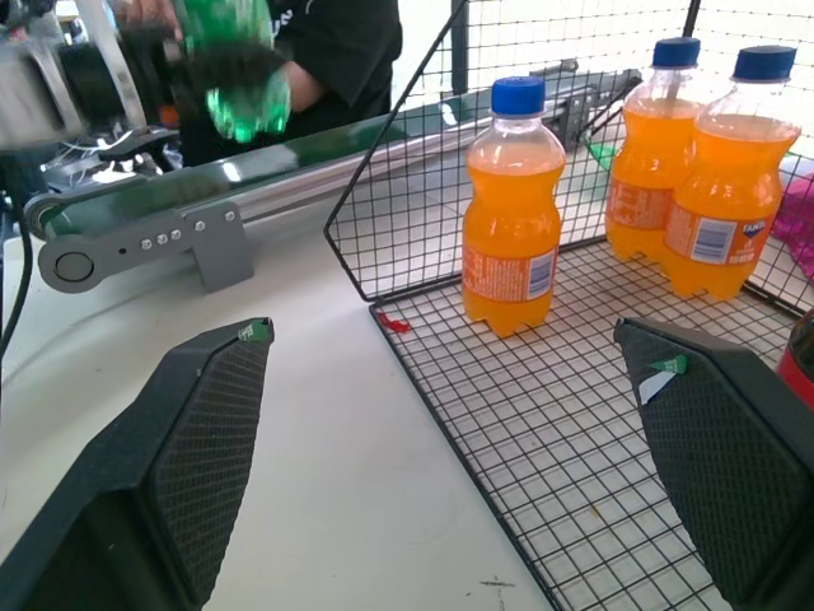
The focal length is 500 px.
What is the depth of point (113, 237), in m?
0.360
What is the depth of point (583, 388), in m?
0.295
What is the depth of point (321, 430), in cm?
28.4
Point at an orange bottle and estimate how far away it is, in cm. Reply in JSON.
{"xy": [651, 166], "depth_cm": 35.5}
